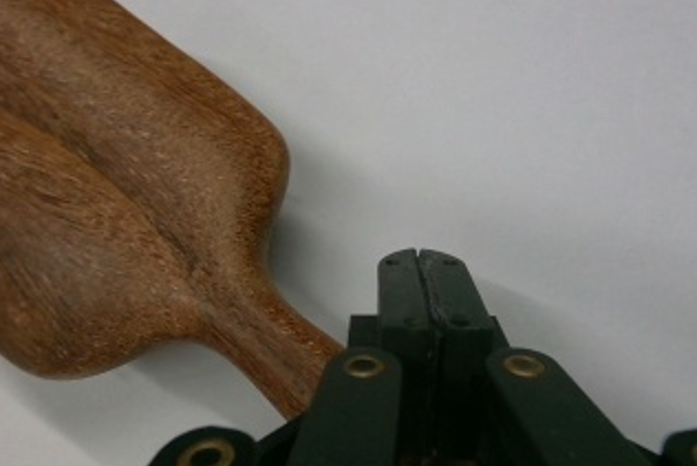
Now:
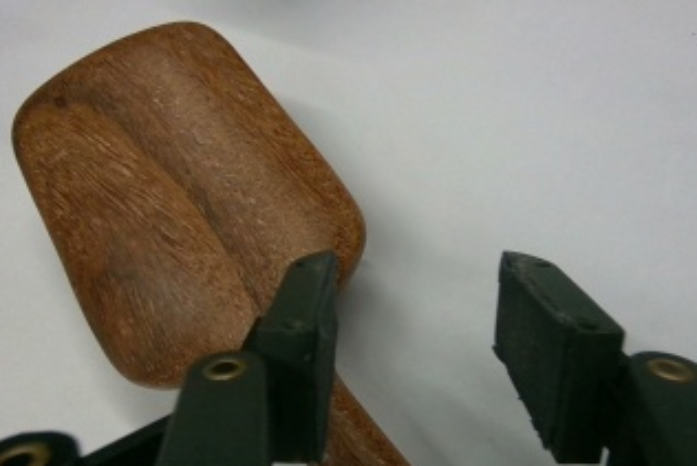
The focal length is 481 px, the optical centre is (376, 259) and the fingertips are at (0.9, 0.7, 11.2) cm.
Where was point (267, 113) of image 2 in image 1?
[141, 39]
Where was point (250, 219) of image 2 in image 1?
[147, 155]
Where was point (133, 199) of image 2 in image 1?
out of view
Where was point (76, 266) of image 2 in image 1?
out of view
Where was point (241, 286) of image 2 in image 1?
[154, 231]
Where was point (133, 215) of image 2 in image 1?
out of view
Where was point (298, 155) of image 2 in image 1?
[190, 78]
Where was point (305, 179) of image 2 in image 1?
[204, 102]
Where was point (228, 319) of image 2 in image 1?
[147, 272]
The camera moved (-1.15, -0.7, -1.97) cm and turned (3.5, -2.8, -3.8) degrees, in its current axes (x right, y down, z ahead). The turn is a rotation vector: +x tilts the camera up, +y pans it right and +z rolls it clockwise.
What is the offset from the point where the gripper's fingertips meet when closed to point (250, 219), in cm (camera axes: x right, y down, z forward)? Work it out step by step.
In image 1: (147, 155)
Lens distortion: small
Corrected for the turn = (147, 155) rotated by (-3.5, 2.8, 3.8) degrees = (184, 174)
Parallax in x = 184 - 250 = -66 px
Pixels from centre = 184 - 376 = -192 px
Depth = (focal length * move right - pixels from centre * move ahead) / parallax = (481 * (-1.15) - (-192) * (-1.97)) / (-66) = (-553.15 - 378.24) / (-66) = -931.39 / (-66) = 14.1 cm
Right of the camera = (x - centre x) * depth / focal length = (250 - 376) * 14.1 / 481 = -3.7 cm
Down from the camera = (y - centre y) * depth / focal length = (219 - 259) * 14.1 / 481 = -1.2 cm
Offset = (right, down, depth) - fingertips = (-3.7, -1.2, 14.1) - (0.9, 0.7, 11.2) = (-4.6, -1.9, 2.9) cm
Between the fingers? no
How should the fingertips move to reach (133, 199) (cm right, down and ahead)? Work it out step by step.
In image 1: out of view, so can't triangulate
Estimated depth ≈ 14.4 cm
Right of the camera = (x - centre x) * depth / focal length = (133 - 376) * 14.4 / 481 = -7.3 cm
Down from the camera = (y - centre y) * depth / focal length = (199 - 259) * 14.4 / 481 = -1.8 cm
Offset = (right, down, depth) - fingertips = (-7.3, -1.8, 14.4) - (0.9, 0.7, 11.2) = (-8.2, -2.5, 3.2) cm
Between the fingers? no
